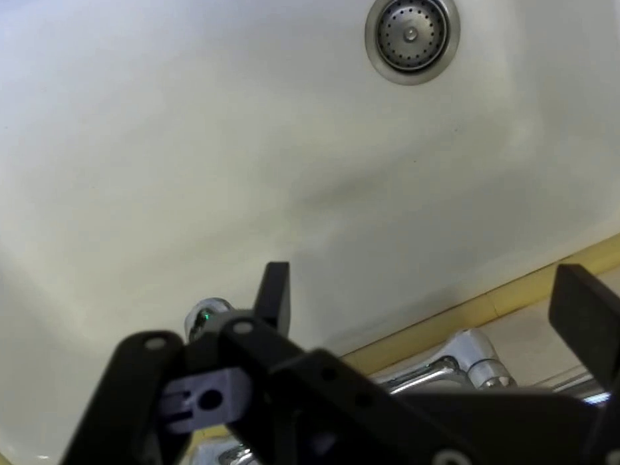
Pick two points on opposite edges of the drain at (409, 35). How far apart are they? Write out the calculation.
Real span ≈ 10.8 cm
Edge pixels: (365, 35), (458, 35)
Span in pixels = 458 - 365 = 93 px
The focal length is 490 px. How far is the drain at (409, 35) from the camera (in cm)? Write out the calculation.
Distance = focal length * real span / span in pixels = 490 * 10.8 / 93 = 56.9 cm
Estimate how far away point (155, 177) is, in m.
0.573
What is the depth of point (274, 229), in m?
0.614
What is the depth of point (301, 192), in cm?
60.2
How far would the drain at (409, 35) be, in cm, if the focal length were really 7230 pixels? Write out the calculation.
Distance = focal length * real span / span in pixels = 7230 * 10.8 / 93 = 839.6 cm
